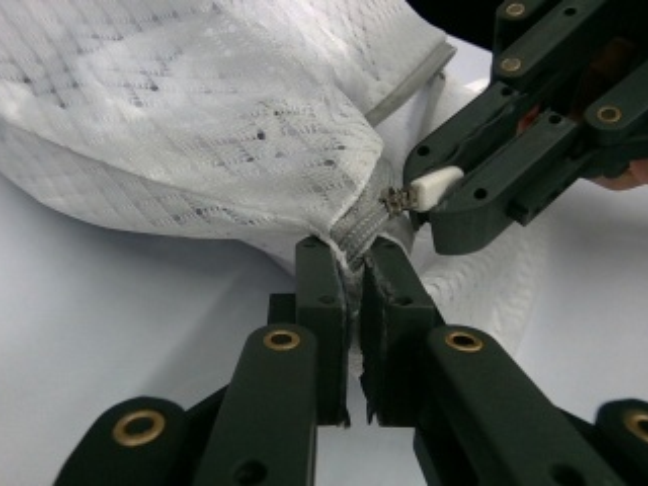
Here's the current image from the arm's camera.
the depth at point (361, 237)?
About 4 in.
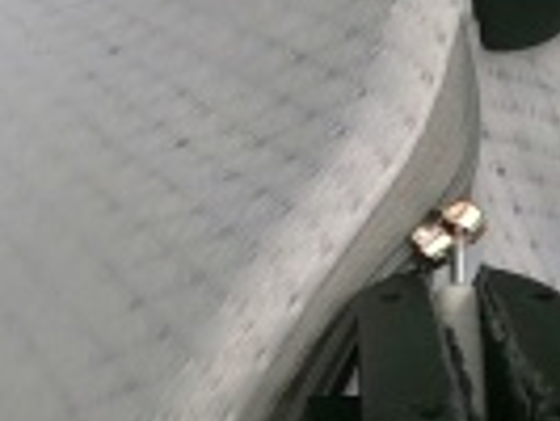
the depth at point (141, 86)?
About 6 in.
